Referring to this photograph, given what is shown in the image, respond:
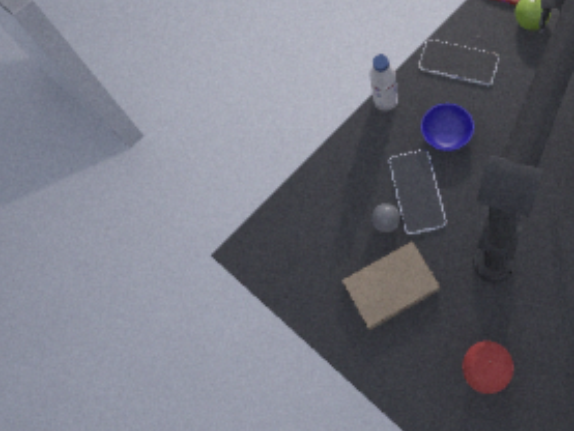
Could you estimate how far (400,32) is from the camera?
255.1 centimetres

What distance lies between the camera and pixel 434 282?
1247 millimetres

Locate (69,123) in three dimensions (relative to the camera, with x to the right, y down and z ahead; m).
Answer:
(-0.736, -0.323, 2.660)

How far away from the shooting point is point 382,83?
4.332 ft

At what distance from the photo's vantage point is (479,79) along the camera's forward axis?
1388 mm

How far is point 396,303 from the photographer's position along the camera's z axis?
1.248 metres

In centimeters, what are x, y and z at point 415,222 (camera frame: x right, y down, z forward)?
(23.7, 1.3, 130.9)

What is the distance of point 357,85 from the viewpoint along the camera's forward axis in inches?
98.60

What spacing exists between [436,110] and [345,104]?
113.8cm

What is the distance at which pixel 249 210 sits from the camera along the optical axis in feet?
7.915

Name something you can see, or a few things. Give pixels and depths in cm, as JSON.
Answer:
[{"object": "phone", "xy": [417, 191], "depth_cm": 133.0}, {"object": "box", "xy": [390, 284], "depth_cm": 126.2}]

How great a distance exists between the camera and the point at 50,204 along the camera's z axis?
2.557 metres
